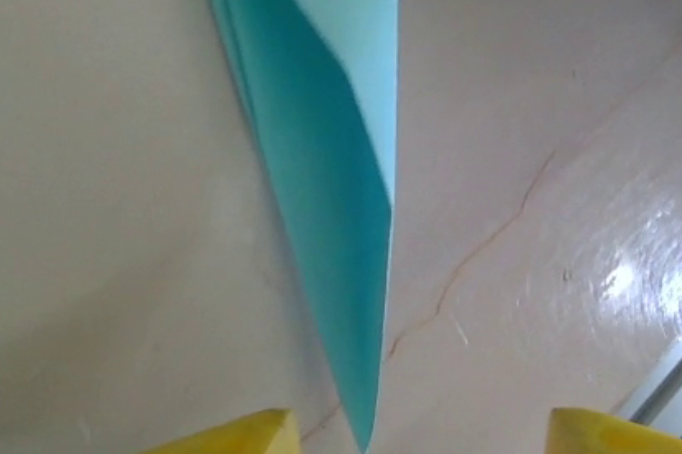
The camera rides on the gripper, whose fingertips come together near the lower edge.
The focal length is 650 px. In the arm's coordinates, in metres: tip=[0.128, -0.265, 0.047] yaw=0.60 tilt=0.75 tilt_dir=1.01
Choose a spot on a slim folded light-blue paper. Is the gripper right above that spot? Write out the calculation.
Slim folded light-blue paper: at (329, 86)
Going straight down, the gripper lands at: (298, 364)
Offset right in the picture ≈ 0.006 m
Offset up in the picture ≈ 0.051 m
Picture right, in the arm's axes = (cos(yaw), sin(yaw)) = (cos(0.60), sin(0.60)) = (0.825, 0.565)
Picture up, in the arm's axes = (-sin(yaw), cos(yaw)) = (-0.565, 0.825)
Move = offset right × picture right + offset up × picture up = 0.006 × (0.825, 0.565) + 0.051 × (-0.565, 0.825) = (-0.024, 0.045) m
Goal = tip + move = (0.128, -0.265) + (-0.024, 0.045) = (0.104, -0.220) m
Distance to move = √((-0.024)² + 0.045²) = 0.051 m
Lined up (within 0.02 m)? 0.051 ≥ 0.02, so no
